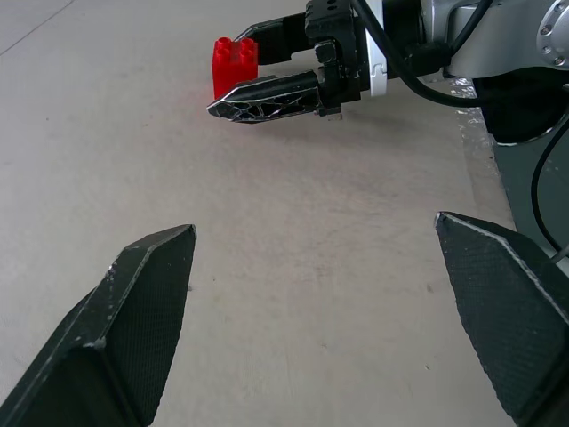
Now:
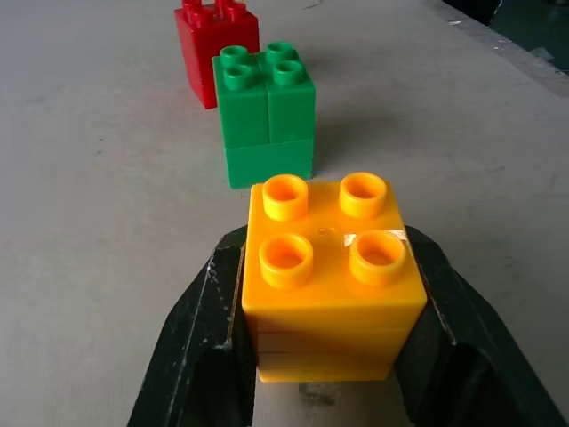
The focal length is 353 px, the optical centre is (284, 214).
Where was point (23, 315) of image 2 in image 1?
[77, 217]
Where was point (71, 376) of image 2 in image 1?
[86, 251]
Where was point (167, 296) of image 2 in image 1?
[139, 232]
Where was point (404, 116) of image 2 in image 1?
[342, 171]
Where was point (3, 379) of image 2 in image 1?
[61, 241]
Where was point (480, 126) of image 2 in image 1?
[388, 196]
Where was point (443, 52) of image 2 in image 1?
[422, 124]
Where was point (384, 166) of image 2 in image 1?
[299, 202]
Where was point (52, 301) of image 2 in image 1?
[90, 214]
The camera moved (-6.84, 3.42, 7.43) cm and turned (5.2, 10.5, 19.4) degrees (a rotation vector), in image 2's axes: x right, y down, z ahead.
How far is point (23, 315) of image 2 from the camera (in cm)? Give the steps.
Match in image 1: (77, 217)
Lens distortion: small
Without the rotation = (77, 217) rotated by (-5.2, -10.5, -19.4) degrees = (-3, 343)
Parallax in y = 343 - 315 = 28 px
Pixels from centre = 343 - 214 = 129 px
Depth = (focal length · move down - pixels from centre · move ahead) / parallax = (353 · 3.42 - 129 · 7.43) / 28 = (1207.26 - 958.47) / 28 = 248.79 / 28 = 8.9 cm
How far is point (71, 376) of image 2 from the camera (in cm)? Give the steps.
Match in image 1: (86, 251)
Lens distortion: small
Without the rotation = (86, 251) rotated by (-5.2, -10.5, -19.4) degrees = (20, 376)
Parallax in x = 20 - 71 = -51 px
Pixels from centre = 20 - 284 = -264 px
Depth = (focal length · move right - pixels from centre · move ahead) / parallax = (353 · (-6.84) - (-264) · 7.43) / (-51) = (-2414.52 - (-1961.52)) / (-51) = -453 / (-51) = 8.9 cm
